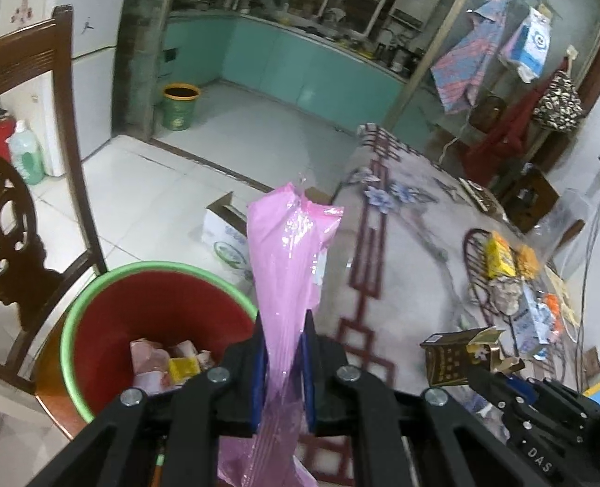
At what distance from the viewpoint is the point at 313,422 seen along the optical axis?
0.211ft

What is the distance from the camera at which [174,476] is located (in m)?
0.04

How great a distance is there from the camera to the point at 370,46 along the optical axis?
90.54 inches

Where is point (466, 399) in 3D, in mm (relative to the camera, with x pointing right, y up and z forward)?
(207, -189, 269)

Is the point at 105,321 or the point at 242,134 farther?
the point at 242,134

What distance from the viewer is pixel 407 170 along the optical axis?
61.6cm

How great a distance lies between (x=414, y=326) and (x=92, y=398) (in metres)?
0.39

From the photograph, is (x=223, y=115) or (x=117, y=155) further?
(x=223, y=115)

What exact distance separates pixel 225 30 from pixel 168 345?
2559 mm

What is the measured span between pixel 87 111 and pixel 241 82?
1.74 metres

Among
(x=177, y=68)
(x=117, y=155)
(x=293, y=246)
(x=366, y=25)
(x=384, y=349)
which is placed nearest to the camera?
(x=293, y=246)

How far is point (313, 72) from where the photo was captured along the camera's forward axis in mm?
2251

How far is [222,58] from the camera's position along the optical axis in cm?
223.5

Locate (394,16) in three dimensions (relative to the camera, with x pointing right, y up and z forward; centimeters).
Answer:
(96.5, 225.0, 206.2)

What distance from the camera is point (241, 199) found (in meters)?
1.46

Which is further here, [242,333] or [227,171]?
[227,171]

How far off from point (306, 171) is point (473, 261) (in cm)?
150.0

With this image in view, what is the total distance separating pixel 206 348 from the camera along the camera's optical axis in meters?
0.45

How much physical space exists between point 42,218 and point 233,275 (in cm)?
97.2

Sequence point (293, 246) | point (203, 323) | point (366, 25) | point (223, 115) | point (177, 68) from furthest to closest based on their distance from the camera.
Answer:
point (366, 25)
point (223, 115)
point (177, 68)
point (203, 323)
point (293, 246)

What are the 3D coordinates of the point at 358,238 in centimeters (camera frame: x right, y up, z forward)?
(7.8, 0.6, 37.8)

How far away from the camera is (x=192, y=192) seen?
1.36m

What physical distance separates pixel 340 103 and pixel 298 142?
72.1 cm
